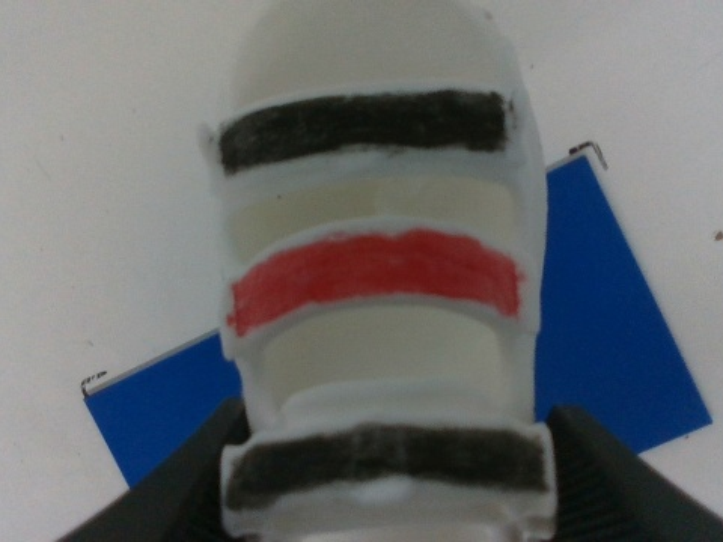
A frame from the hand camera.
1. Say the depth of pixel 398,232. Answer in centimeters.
9.0 centimeters
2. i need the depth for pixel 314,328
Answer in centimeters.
9.0 centimeters
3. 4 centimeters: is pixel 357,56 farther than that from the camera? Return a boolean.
True
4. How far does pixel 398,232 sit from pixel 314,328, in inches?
0.7 inches
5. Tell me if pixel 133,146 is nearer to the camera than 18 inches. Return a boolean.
True
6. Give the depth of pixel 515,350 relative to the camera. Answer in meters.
0.223 meters
